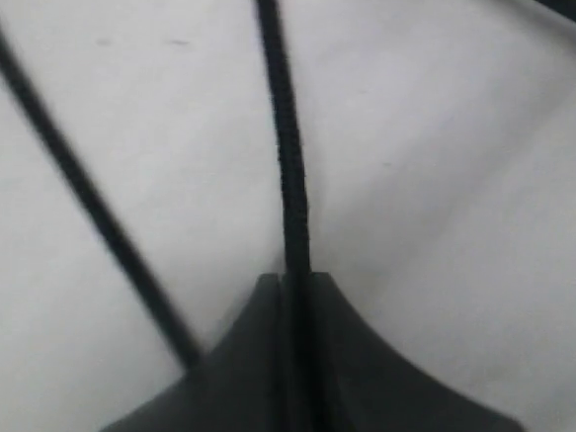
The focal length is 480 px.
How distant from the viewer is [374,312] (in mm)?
137

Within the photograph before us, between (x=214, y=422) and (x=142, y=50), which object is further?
(x=142, y=50)

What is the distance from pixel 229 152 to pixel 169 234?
0.097 ft

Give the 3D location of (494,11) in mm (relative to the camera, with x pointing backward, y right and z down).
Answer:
(-126, 54, -53)

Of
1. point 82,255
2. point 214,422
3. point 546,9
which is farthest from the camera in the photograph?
point 82,255

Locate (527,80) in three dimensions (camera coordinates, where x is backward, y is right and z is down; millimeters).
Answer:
(-127, 63, -36)

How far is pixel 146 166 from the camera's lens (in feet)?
0.46

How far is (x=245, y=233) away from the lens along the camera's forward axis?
0.14m

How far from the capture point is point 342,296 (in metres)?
0.10

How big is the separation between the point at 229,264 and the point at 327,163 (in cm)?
4.0

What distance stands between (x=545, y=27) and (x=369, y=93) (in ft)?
0.16

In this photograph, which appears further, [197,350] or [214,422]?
[197,350]

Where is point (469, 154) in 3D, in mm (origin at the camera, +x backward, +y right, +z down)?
(-130, 49, -16)

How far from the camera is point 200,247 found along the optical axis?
140 millimetres

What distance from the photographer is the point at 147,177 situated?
14.0cm

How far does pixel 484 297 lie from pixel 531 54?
0.07 meters

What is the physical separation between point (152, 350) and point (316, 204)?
0.07 metres

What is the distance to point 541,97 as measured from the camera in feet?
0.42

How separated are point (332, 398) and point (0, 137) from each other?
0.418 ft

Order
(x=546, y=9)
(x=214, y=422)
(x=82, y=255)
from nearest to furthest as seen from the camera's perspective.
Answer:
(x=214, y=422) → (x=546, y=9) → (x=82, y=255)

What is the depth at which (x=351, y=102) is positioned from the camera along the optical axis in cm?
13.2

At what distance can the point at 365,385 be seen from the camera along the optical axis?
0.07 meters
